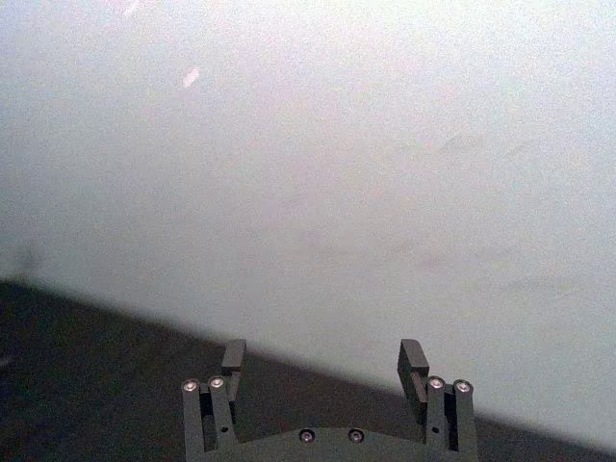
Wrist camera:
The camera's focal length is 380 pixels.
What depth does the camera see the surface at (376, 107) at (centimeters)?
36.6 centimeters
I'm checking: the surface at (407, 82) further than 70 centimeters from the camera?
No
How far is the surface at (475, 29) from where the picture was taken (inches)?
12.2 inches
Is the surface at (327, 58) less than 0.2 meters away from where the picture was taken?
No
